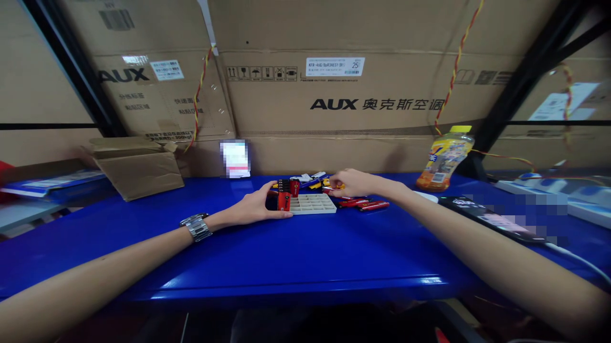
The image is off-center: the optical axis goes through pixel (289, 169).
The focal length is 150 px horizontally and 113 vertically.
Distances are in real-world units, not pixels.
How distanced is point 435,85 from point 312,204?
0.539m

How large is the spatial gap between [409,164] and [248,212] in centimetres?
60.1

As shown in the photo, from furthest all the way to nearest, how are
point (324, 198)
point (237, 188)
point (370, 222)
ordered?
point (237, 188) → point (324, 198) → point (370, 222)

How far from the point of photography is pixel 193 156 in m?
0.483

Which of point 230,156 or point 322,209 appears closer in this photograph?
point 322,209

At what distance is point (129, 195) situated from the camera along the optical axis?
1.188ft

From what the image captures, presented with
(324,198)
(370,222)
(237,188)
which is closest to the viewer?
(370,222)

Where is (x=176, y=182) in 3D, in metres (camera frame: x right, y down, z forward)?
(-0.323, 0.048, 0.424)

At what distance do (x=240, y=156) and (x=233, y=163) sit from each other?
43 millimetres

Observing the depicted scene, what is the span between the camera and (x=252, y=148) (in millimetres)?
500

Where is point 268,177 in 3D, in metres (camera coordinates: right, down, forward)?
(-0.076, 0.037, 0.542)

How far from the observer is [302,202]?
330 millimetres

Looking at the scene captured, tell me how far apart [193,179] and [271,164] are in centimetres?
27.1

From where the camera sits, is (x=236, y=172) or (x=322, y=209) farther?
(x=236, y=172)

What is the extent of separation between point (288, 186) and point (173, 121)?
425 mm

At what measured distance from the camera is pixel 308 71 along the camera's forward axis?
0.379 metres

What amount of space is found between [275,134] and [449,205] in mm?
492

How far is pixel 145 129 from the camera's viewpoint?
0.437 m

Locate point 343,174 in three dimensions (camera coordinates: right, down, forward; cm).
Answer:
(11.5, 1.2, 30.8)

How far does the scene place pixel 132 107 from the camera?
40.5 cm

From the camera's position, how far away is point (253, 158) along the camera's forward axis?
51.6 cm

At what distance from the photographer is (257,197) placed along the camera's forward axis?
288 mm
